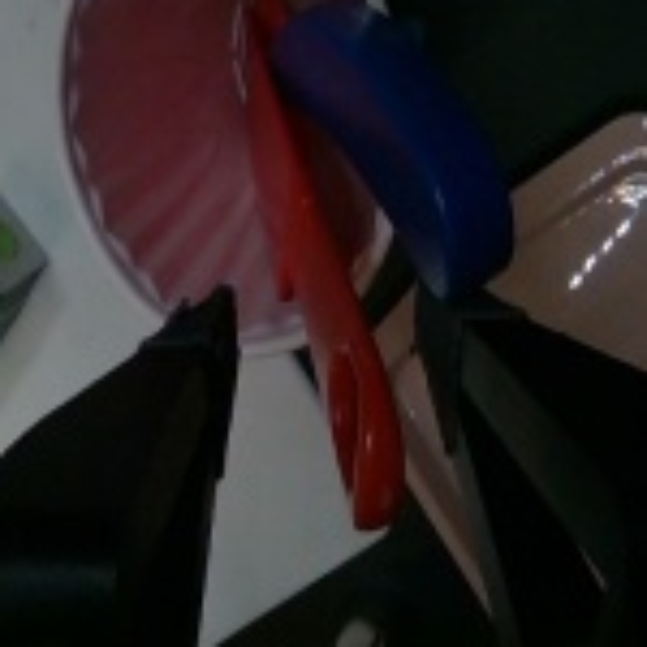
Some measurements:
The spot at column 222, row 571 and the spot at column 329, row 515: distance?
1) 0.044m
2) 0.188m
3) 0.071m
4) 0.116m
3
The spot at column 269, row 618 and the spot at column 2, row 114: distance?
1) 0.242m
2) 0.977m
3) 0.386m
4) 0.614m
1
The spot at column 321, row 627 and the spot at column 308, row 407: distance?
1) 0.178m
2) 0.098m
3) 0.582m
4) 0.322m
2
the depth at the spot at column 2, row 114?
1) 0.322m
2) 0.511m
1
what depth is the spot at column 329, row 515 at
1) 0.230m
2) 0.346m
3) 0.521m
2
